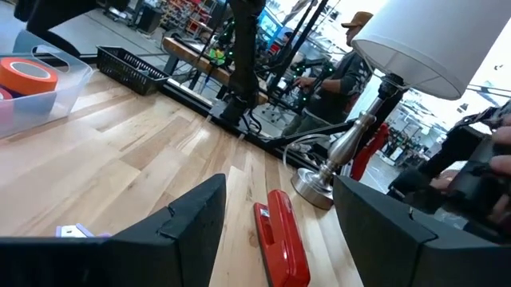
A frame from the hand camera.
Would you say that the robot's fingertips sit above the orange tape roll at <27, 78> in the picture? No.
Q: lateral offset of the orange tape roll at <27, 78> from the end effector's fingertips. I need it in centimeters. About 31.6 centimeters to the left, I think.
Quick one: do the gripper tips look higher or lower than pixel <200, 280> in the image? In the image, the gripper tips appear higher than pixel <200, 280>.
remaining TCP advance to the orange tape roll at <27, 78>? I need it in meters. Roughly 0.252 meters ahead of the tips.
